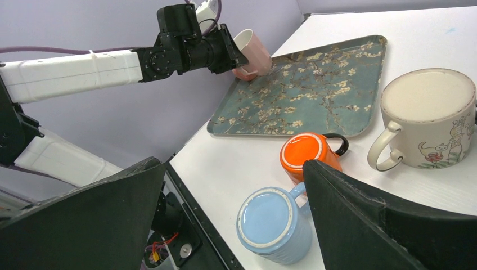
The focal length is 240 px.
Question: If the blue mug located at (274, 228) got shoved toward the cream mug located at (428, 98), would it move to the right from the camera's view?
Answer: yes

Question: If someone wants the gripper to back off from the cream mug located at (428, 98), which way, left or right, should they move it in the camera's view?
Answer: left

